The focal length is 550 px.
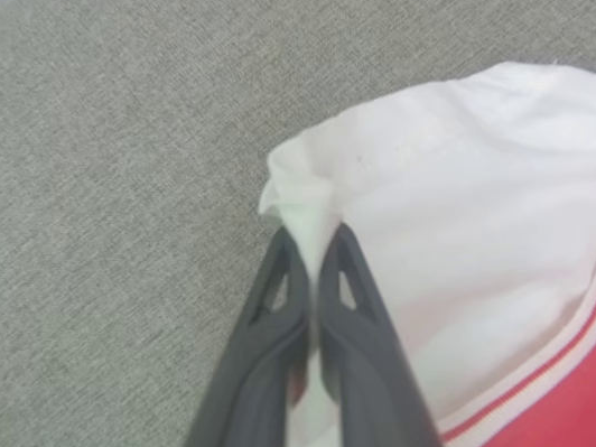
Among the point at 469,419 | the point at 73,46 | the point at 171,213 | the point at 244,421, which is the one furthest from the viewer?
the point at 73,46

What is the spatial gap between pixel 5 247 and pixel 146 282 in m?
0.053

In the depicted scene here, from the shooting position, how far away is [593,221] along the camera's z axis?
0.547 ft

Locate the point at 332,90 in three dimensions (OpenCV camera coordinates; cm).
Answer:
(1.2, -4.7, 19.0)

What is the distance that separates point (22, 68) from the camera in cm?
21.2

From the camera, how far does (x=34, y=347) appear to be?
18.1 cm

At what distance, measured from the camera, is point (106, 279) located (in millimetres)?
184

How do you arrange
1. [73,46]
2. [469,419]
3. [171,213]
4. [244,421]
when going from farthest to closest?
[73,46], [171,213], [469,419], [244,421]

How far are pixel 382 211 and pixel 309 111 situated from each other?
0.049 meters

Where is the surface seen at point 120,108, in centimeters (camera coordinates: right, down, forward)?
(-6.3, -4.2, 20.0)

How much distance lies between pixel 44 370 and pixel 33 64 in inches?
4.50

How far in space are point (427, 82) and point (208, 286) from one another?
0.102 meters

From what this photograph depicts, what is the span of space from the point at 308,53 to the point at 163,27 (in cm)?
5.8

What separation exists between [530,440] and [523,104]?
10.4cm

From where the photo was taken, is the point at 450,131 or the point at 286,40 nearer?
the point at 450,131

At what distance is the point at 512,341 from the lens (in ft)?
0.533

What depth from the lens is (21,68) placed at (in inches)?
8.37

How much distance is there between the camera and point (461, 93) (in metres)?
0.173

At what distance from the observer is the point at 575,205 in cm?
16.7

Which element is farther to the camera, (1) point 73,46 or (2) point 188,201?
(1) point 73,46

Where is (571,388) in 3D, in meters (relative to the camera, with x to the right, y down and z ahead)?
(0.083, 0.050, 0.160)

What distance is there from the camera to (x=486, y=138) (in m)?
0.167
